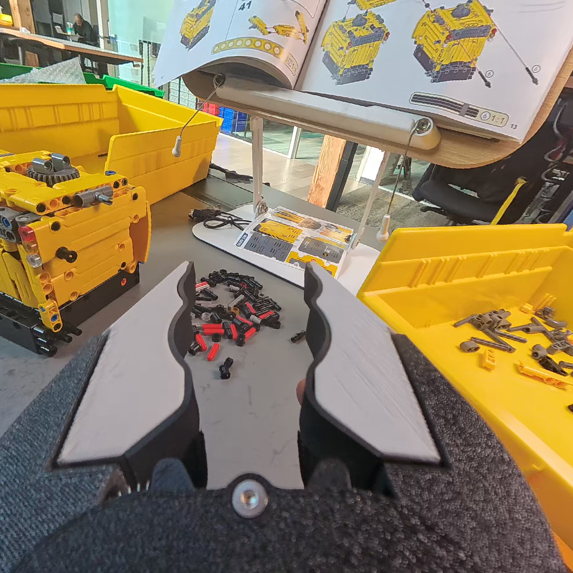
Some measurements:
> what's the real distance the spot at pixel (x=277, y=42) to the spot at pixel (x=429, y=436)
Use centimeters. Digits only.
30.2
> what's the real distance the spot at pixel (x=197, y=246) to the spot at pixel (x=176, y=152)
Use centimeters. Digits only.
10.6
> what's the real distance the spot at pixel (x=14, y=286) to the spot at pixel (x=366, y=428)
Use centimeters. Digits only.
21.8
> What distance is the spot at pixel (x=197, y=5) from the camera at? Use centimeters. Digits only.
30.8
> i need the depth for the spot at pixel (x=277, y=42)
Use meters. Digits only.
0.262
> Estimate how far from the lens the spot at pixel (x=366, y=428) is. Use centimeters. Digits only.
6.8
